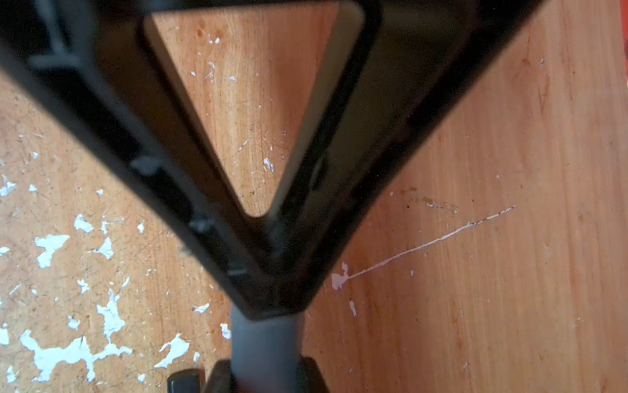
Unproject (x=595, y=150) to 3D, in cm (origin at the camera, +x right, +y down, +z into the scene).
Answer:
(26.9, -4.3, 36.7)

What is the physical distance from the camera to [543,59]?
0.333m

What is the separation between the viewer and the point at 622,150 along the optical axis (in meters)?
0.389

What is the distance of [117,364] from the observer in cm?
15.9

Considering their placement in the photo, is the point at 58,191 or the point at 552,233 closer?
the point at 58,191

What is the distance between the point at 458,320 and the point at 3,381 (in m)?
0.286

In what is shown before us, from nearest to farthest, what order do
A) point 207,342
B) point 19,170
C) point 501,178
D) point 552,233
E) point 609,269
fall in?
point 19,170
point 207,342
point 501,178
point 552,233
point 609,269

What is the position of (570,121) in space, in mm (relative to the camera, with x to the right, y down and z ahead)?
(236, -66, 349)

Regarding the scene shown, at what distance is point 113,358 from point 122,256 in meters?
0.048

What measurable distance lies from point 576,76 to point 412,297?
268mm

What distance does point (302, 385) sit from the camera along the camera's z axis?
85 mm

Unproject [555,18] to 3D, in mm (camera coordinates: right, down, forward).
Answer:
(220, -154, 342)

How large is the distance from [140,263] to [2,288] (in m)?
0.061

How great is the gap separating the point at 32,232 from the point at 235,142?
11.1 cm

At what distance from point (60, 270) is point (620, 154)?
0.499 meters

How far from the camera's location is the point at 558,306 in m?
0.334

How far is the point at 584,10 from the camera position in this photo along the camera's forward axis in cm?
36.4

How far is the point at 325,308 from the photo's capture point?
0.717 ft

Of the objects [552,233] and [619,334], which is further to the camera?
[619,334]

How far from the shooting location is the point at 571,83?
35.2cm

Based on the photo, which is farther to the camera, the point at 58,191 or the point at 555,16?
the point at 555,16

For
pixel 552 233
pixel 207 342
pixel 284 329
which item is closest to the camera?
pixel 284 329

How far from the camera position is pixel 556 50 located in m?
0.343
